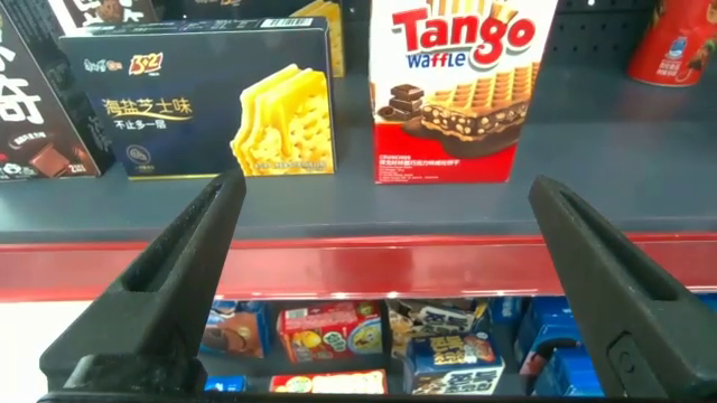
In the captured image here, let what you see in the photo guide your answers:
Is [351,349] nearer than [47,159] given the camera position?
No

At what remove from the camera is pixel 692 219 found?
23.5cm

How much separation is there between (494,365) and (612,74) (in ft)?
1.18

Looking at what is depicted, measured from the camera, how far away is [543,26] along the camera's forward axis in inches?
7.97

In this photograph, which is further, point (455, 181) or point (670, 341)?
point (455, 181)

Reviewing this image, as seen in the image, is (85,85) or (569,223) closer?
(569,223)

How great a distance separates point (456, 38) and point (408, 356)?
361 mm

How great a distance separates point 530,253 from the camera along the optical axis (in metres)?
0.23

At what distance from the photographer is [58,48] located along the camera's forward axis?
0.838 feet

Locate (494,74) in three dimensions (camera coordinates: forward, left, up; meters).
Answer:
(0.219, -0.082, 0.077)

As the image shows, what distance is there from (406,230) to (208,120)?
152 mm

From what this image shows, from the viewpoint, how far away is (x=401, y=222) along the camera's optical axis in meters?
0.24

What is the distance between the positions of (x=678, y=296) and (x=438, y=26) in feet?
0.56

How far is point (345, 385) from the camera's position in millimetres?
463

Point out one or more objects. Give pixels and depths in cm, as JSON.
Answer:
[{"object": "dark cracker box", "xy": [202, 101], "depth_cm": 24.5}, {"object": "waffle box", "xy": [459, 84], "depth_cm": 22.3}, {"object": "red price rail", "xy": [370, 258], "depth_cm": 23.0}]

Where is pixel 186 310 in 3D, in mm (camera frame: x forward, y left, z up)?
(84, 38, -24)

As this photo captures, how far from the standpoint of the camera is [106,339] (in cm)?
6.7

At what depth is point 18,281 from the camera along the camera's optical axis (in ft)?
0.77
